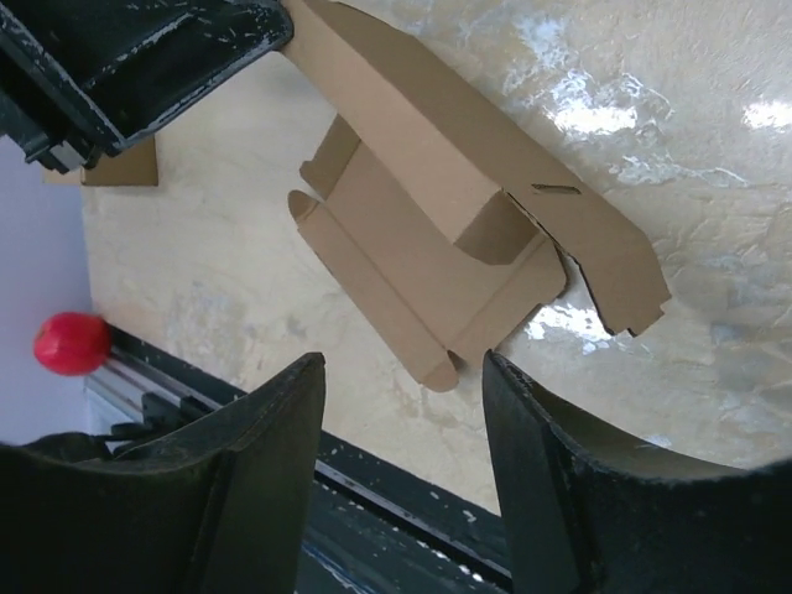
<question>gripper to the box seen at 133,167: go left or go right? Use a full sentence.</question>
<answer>The lateral correction needed for the box seen at 133,167 is to the left.</answer>
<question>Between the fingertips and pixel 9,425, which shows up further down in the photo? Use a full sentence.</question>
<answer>In the photo, pixel 9,425 appears further down.</answer>
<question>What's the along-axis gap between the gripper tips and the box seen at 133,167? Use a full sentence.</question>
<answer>In the pointing direction, the distance still to close between the jaws and the box seen at 133,167 is 0.287 meters.</answer>
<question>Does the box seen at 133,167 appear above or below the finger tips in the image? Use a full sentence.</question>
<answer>In the image, the box seen at 133,167 is above the finger tips.</answer>
